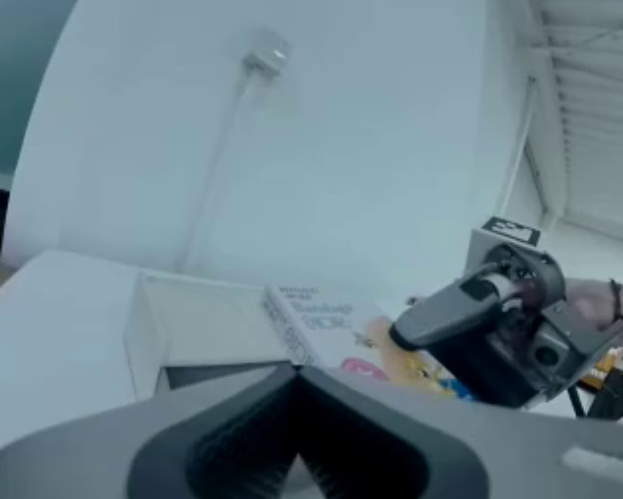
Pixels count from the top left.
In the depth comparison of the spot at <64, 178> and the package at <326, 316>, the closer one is the package at <326, 316>.
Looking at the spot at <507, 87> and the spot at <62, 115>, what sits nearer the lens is the spot at <62, 115>.
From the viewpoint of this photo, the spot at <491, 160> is 1562 mm away.
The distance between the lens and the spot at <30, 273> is 288 mm.
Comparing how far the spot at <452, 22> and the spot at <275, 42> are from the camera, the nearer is the spot at <275, 42>.
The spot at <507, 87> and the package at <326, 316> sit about 1968 mm from each other.
